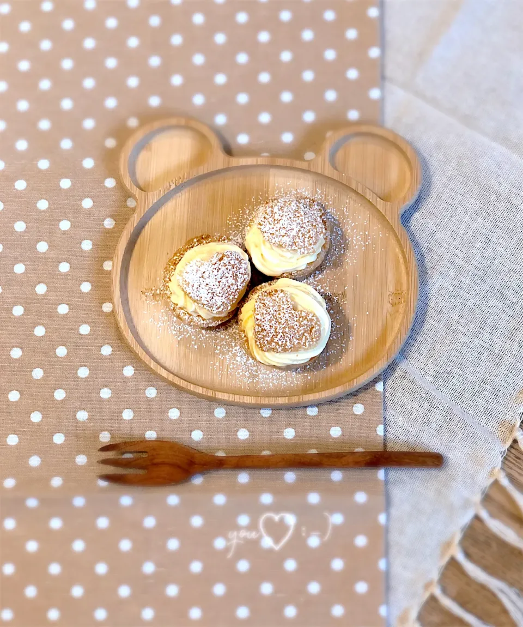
What is the distance between the camera and the fork handle? Report lengths in inches. Answer in JSON. Answer: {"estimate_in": 16.9}
What's the z-distance of the bear-shaped wooden plate from the camera? Report lengths in inches. Answer in JSON. Answer: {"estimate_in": 18.2}
26 inches — is the wooden fork closer than that to the camera? Answer in JSON. Answer: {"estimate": true}
Check: the cream puff at (285, 323) nearer than 7.4 inches to camera? Answer in JSON. Answer: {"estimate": false}
From where this photo was taken, how far away is the surface at (270, 106)? Report lengths in inches. Answer in JSON. Answer: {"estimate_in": 19.1}
The surface at (192, 348) — depth? Report lengths in inches. Answer in JSON. Answer: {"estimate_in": 17.6}
What depth does the camera see the surface at (22, 68) at? Report lengths in inches. Answer in JSON. Answer: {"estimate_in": 19.6}
